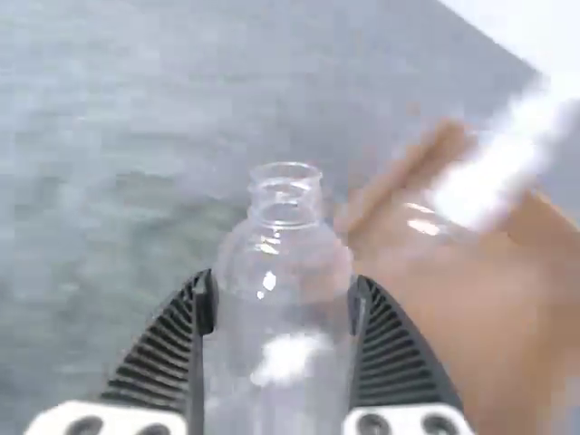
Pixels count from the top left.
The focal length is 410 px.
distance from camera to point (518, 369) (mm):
275
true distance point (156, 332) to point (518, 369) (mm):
264
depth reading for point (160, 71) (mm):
323
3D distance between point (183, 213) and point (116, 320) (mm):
78
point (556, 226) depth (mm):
314
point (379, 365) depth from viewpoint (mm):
91
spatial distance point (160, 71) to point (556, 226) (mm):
330
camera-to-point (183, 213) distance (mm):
277
